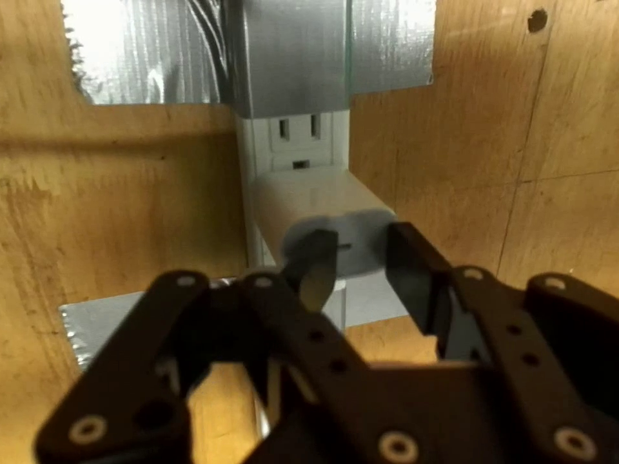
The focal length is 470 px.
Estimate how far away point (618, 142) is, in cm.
26.5
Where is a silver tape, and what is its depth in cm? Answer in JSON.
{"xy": [276, 57], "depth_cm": 17.4}
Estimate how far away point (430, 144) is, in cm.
23.8
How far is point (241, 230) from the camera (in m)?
0.234
